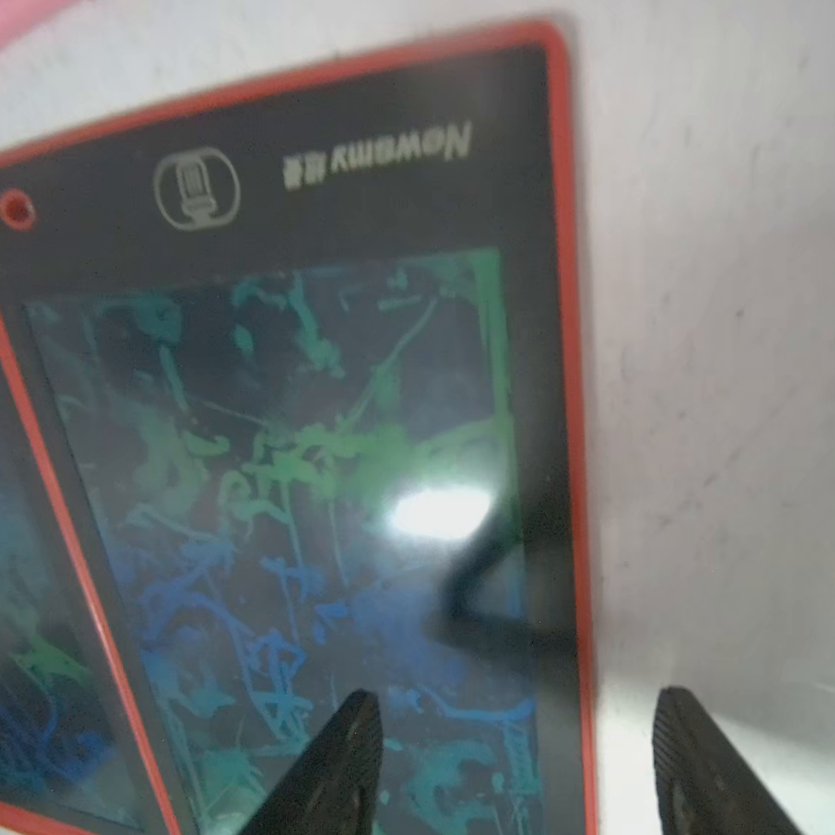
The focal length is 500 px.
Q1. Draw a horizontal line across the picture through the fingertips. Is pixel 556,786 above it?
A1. no

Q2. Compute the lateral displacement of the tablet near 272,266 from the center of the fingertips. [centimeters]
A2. 4 left

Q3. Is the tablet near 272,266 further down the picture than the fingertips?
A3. no

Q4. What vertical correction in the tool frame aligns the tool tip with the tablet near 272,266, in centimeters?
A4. 7 up

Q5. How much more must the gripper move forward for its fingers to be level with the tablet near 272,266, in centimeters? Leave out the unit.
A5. 3

